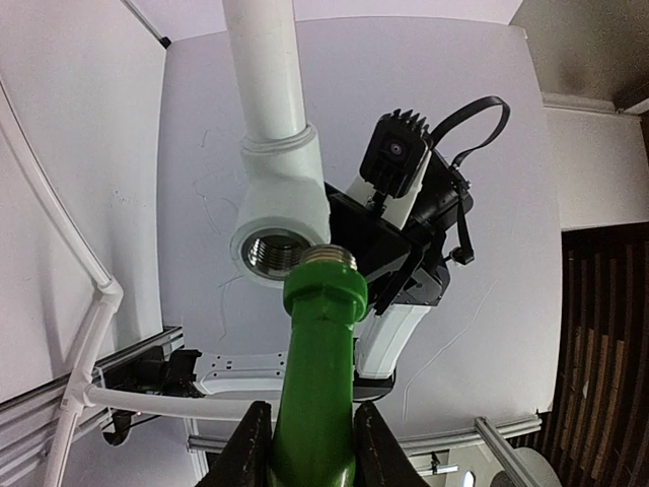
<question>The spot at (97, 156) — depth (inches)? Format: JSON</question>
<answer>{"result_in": 20.3}</answer>
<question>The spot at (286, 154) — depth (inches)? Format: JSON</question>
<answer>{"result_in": 5.0}</answer>
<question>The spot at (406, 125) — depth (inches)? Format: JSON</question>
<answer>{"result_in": 7.6}</answer>
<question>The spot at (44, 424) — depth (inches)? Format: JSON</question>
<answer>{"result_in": 12.4}</answer>
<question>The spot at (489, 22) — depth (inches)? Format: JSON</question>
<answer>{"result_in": 28.6}</answer>
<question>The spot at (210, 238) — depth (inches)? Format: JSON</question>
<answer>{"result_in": 29.7}</answer>
